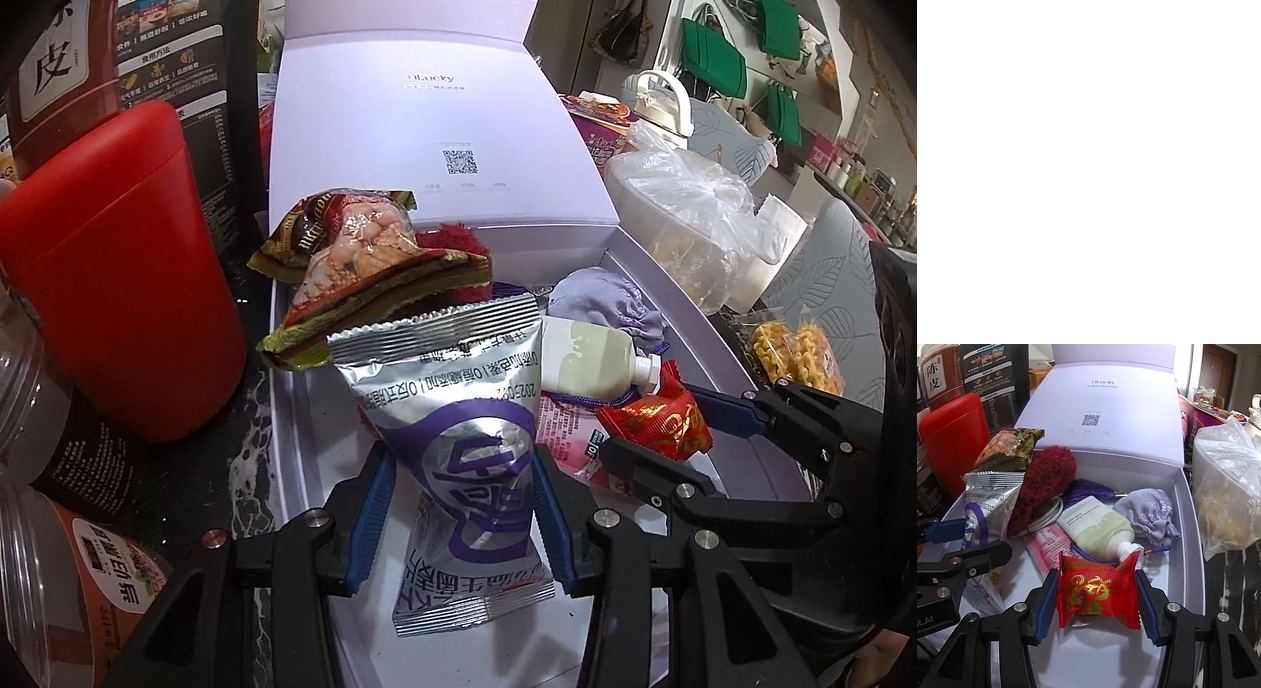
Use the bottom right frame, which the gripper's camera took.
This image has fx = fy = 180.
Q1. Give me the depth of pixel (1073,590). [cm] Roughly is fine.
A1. 9

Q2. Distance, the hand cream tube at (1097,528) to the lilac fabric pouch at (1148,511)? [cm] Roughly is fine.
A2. 5

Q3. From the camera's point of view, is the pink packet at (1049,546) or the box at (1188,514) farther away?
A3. pink packet

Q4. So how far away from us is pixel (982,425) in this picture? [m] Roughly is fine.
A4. 0.19

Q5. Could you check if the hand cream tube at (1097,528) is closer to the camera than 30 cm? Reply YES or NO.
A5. YES

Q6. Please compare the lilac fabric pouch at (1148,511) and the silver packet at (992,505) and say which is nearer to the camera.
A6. silver packet

